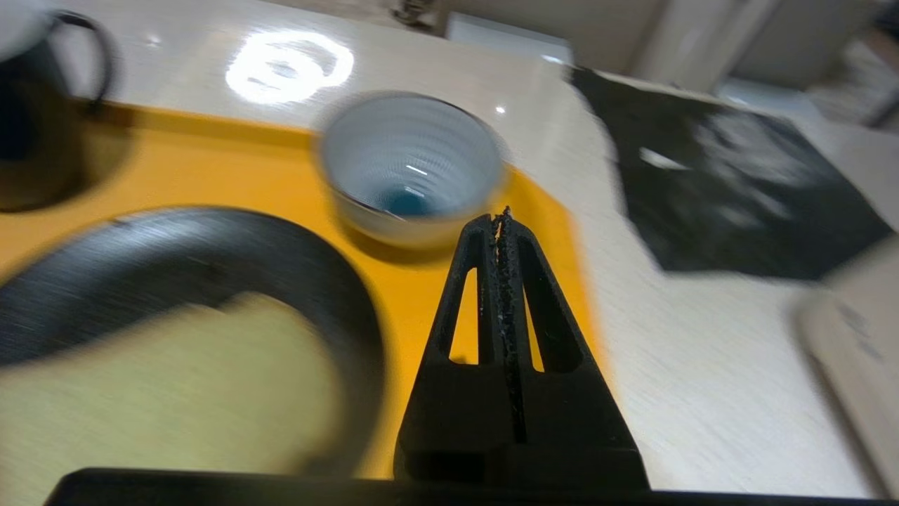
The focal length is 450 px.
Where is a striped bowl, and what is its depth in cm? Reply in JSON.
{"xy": [411, 164], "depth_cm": 31.6}
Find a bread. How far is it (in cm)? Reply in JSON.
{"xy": [175, 380], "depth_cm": 20.1}
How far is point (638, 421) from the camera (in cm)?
25.9
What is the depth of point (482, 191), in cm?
27.5
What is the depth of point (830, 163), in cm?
47.7
